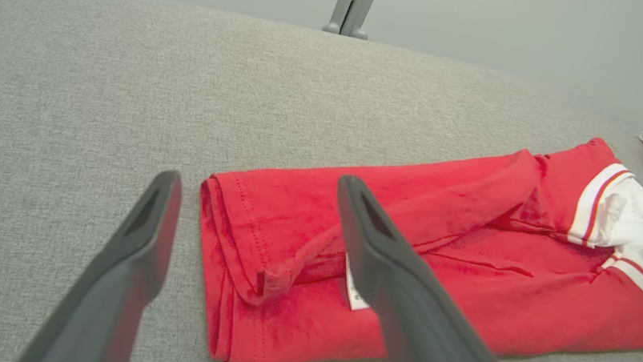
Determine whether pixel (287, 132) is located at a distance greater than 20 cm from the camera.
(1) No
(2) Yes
(2) Yes

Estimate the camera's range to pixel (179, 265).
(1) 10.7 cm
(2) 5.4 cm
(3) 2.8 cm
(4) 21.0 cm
(4) 21.0 cm

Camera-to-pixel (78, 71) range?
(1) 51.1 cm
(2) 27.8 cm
(2) 27.8 cm

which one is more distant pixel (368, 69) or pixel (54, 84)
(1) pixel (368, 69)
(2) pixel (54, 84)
(1) pixel (368, 69)

